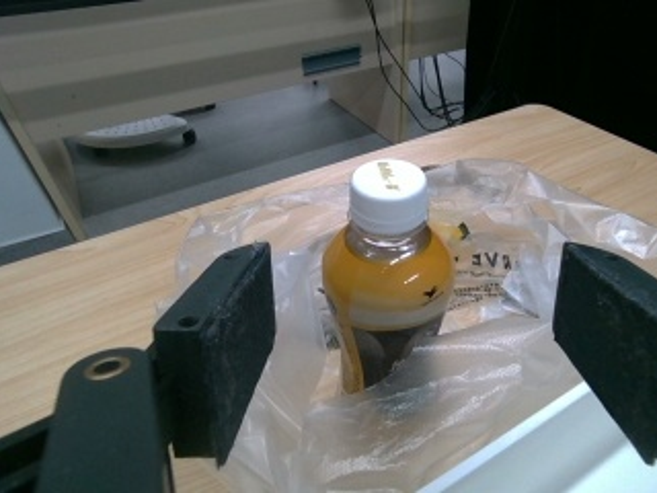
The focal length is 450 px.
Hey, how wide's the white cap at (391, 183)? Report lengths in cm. It's about 2.9 cm across.
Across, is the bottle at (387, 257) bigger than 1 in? yes
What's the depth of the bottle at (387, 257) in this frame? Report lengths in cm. Around 17.6 cm.
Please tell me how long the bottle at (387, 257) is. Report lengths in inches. around 3.3 in
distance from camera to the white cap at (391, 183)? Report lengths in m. About 0.167 m from the camera.
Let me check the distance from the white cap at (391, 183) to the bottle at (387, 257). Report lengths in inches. approx 1.1 in
